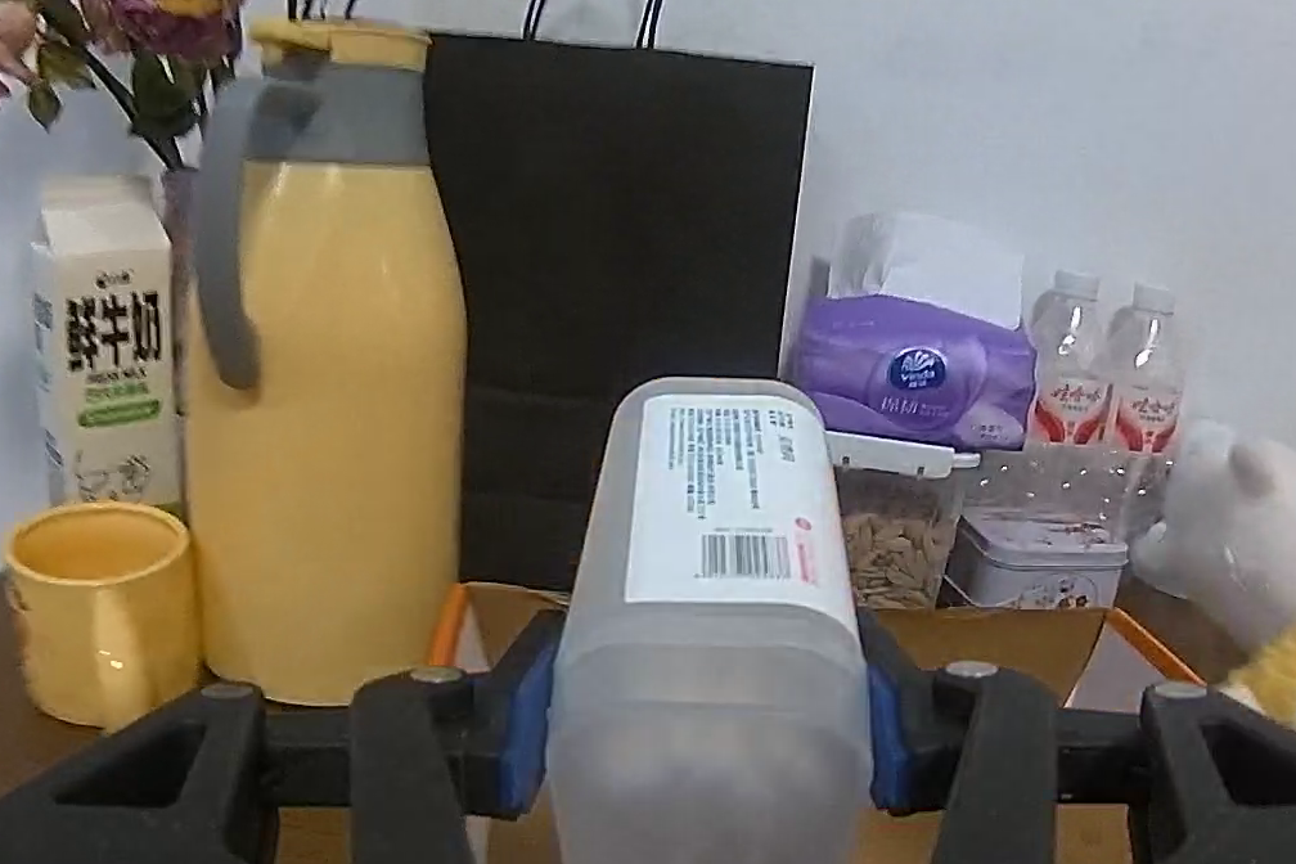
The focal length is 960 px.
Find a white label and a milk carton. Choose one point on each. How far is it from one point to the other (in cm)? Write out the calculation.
White label: pixel (738, 518), depth ≈ 13.8 cm
Milk carton: pixel (103, 251), depth ≈ 44.1 cm
Difference across the image ≈ 34.4 cm
Depth difference = 44.1 − 13.8 = 30.3 cm
Distance = √(difference across the image² + depth difference²) = √(34.4² + 30.3²) = 45.8 cm
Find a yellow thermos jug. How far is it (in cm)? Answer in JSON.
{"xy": [324, 373], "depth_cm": 38.5}
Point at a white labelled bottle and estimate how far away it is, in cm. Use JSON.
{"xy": [1067, 332], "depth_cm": 65.9}
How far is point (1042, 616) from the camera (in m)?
0.457
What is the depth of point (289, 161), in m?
0.379
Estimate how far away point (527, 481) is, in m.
0.556
